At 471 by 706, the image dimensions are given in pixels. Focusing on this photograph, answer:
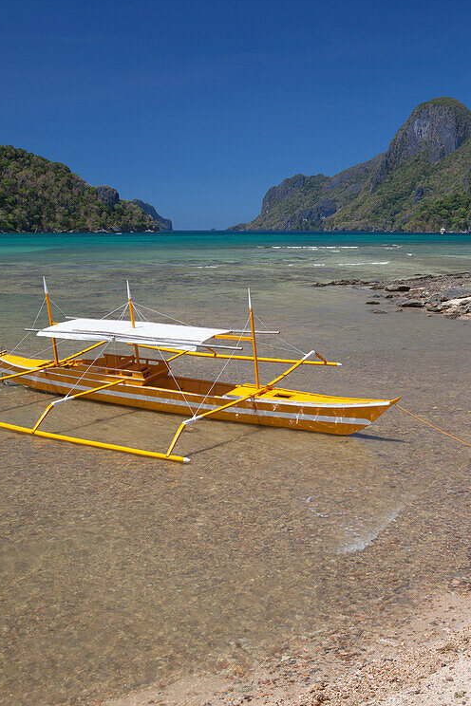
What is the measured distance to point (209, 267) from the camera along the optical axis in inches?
2567

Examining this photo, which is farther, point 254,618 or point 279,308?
point 279,308

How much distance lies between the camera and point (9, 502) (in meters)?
9.40

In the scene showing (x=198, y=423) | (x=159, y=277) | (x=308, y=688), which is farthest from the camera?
(x=159, y=277)

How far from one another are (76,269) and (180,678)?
2332 inches

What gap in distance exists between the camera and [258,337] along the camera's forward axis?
79.0 ft

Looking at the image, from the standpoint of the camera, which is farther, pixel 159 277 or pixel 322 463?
pixel 159 277

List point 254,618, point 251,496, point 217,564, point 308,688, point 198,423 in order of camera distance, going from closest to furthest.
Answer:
point 308,688
point 254,618
point 217,564
point 251,496
point 198,423

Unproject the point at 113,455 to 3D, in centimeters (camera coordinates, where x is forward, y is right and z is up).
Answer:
(1146, -255, -215)

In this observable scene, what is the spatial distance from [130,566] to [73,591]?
81cm

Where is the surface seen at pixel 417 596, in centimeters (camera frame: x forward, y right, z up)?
(657, 226, -302)

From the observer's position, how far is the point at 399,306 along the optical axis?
32.5 m

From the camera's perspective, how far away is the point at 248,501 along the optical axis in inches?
363

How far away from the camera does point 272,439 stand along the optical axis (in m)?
12.0

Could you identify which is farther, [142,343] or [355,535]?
[142,343]

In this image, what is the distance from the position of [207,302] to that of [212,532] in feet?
90.0

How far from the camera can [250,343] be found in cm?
2283

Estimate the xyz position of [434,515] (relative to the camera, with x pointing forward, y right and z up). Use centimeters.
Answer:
(850, 319, -261)

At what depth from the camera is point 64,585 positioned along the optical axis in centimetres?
714

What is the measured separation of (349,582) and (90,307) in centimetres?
2851

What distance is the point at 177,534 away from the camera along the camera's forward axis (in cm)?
826

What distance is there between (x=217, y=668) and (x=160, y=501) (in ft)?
13.1

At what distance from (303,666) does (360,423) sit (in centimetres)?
661
